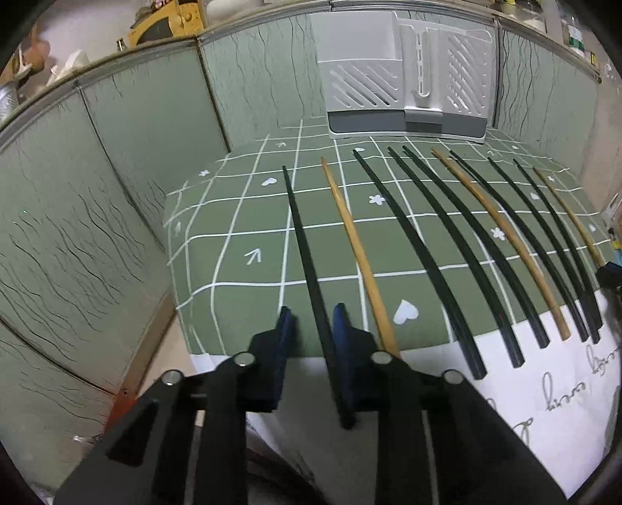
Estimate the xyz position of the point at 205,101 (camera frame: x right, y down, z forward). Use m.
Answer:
(-0.360, -0.536, 0.634)

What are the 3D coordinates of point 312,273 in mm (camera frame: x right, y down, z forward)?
(1, 10, 151)

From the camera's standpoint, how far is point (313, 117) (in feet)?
1.24

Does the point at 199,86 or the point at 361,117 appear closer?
the point at 361,117

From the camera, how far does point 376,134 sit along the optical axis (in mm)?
282

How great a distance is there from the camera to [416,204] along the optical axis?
0.18m

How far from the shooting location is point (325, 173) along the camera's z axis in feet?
0.75

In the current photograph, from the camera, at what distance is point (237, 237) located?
0.599ft

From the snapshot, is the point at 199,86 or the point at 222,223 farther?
the point at 199,86

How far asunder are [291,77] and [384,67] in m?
0.48

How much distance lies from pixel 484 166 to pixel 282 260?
0.26 m

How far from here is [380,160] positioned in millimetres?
235

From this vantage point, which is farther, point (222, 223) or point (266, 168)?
point (266, 168)

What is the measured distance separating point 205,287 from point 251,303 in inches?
1.62

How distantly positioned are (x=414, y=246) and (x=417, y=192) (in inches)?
2.56

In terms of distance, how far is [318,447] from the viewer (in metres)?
0.09

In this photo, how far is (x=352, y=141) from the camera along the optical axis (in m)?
0.28

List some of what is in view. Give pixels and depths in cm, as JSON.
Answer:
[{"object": "green checked tablecloth", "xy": [241, 218], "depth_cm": 19.9}, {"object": "white slotted utensil holder", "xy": [404, 78], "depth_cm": 21.9}]
